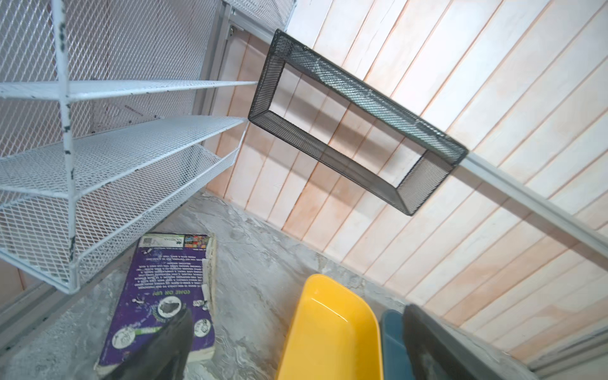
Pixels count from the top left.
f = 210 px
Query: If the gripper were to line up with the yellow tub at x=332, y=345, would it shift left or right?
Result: Hmm, right.
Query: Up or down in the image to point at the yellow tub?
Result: I'd say down.
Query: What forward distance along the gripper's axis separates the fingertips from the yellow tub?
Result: 18.3 centimetres along the approach axis.
